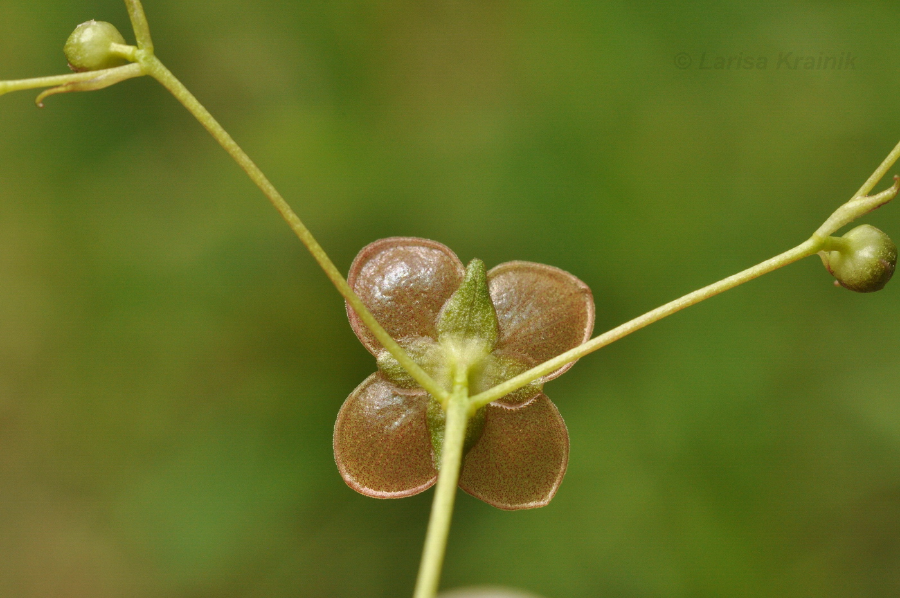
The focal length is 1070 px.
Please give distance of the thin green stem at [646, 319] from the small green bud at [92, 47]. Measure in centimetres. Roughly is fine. 2 cm
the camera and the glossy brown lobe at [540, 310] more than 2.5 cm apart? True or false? true
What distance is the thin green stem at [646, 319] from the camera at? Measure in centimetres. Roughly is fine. 3 cm
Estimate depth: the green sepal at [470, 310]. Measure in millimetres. 39 mm
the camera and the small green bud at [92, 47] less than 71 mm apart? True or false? true
